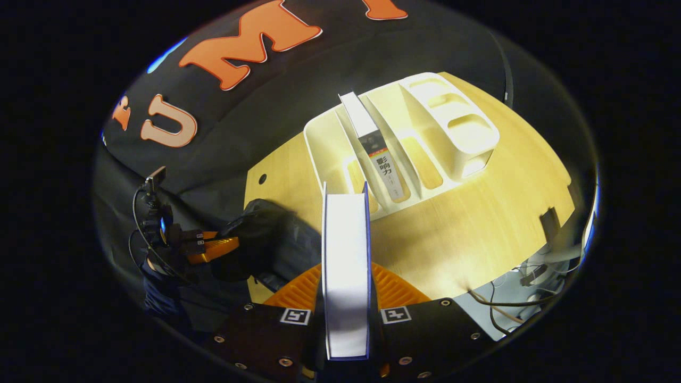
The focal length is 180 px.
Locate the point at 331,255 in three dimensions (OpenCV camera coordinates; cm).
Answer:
(-0.8, 5.0, 12.1)

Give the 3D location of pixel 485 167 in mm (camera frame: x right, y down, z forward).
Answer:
(340, -78, 292)

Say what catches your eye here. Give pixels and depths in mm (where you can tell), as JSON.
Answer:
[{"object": "bookshelf", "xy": [404, 143]}, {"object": "blue-covered book", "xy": [346, 266], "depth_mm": 117}, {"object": "schoolbag", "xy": [266, 239]}]

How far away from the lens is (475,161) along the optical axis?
268 millimetres

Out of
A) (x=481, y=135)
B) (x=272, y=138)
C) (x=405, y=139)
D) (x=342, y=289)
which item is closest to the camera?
(x=342, y=289)

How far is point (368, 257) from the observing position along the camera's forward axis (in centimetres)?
11.9

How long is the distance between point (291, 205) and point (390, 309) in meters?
0.532

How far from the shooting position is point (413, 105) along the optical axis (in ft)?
0.998

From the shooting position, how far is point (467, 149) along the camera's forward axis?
216 millimetres

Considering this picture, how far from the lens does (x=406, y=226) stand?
1.166 feet

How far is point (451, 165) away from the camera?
294 mm

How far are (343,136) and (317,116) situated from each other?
9.9 centimetres

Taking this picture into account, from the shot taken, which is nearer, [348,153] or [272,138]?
[348,153]

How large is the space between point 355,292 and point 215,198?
43.86 inches

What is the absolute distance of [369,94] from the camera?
1.029ft

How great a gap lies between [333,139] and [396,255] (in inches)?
14.05

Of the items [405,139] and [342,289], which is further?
[405,139]

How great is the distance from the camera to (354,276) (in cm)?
11.2
